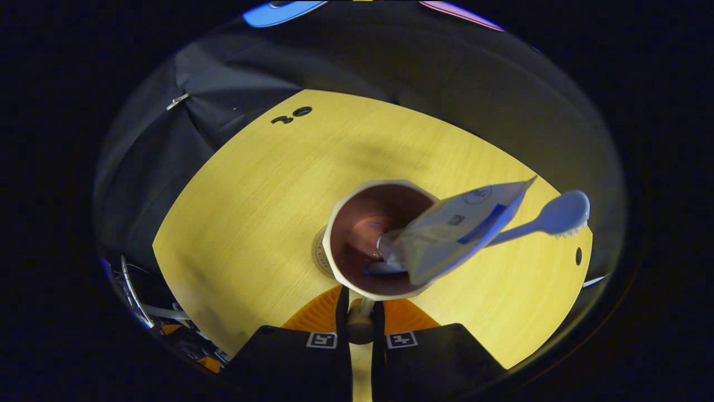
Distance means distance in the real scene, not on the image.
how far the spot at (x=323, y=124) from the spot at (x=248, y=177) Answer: 8.2 in
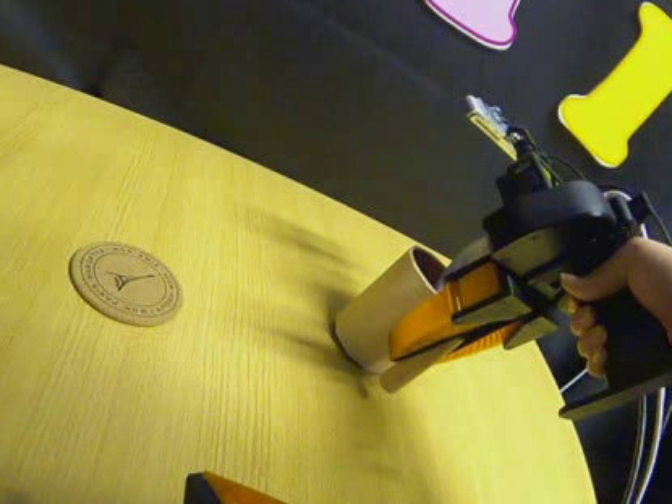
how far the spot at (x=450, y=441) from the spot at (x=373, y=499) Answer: 5.7 in
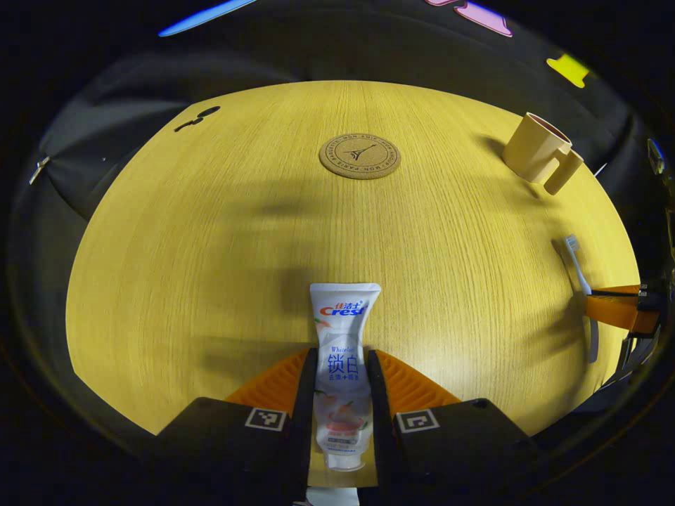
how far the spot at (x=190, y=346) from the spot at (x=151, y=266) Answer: 4.1 in
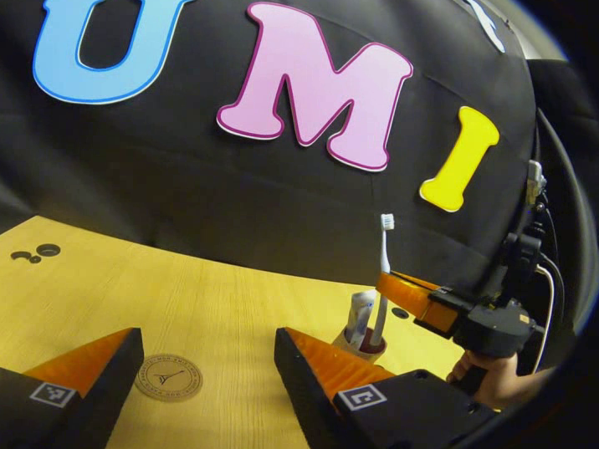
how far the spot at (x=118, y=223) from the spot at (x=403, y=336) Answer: 28.1 in
